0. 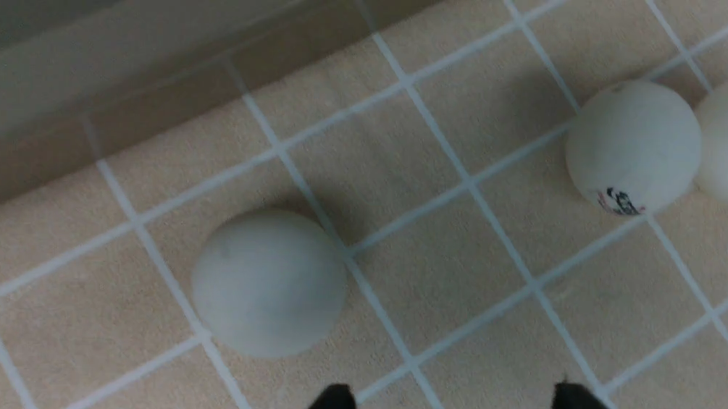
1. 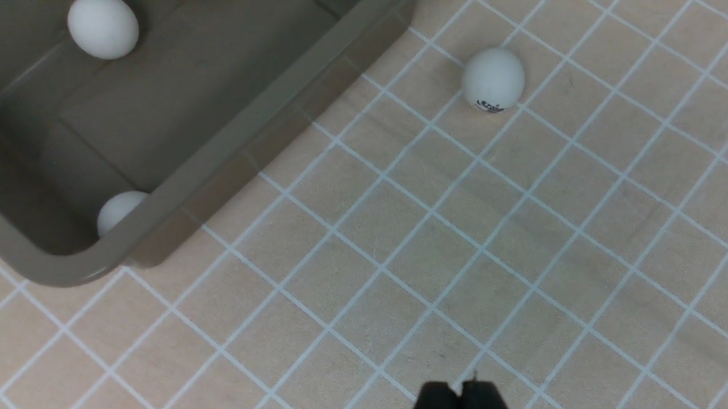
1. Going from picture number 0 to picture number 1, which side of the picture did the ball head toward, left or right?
right
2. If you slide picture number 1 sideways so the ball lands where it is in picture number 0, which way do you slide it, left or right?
left
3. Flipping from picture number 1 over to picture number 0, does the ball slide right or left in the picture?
left
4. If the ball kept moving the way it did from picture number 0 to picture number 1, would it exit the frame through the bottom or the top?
the top
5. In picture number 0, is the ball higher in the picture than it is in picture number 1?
no
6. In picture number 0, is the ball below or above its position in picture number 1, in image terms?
below
